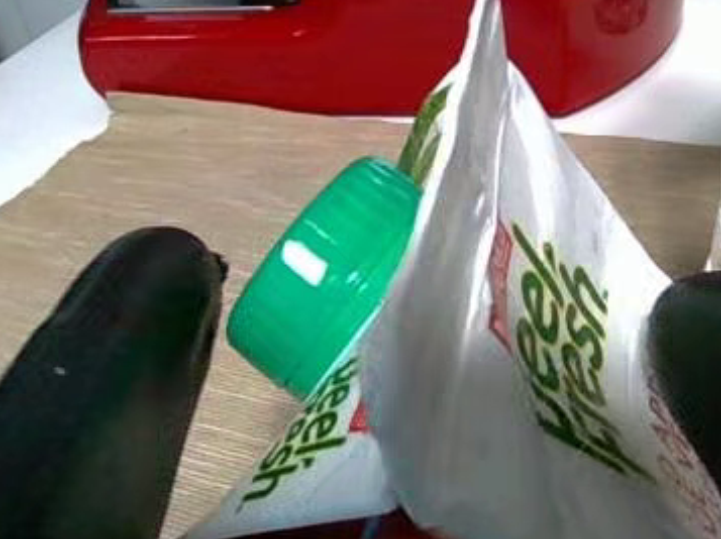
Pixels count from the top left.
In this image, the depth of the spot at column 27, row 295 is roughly 253 mm.
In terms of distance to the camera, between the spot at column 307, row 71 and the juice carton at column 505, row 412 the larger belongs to the spot at column 307, row 71.
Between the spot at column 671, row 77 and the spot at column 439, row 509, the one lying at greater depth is the spot at column 671, row 77.
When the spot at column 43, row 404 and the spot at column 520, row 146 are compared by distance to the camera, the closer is the spot at column 43, row 404.
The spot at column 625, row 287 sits 119 mm from the camera.
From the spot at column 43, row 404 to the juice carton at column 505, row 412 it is 46 mm.
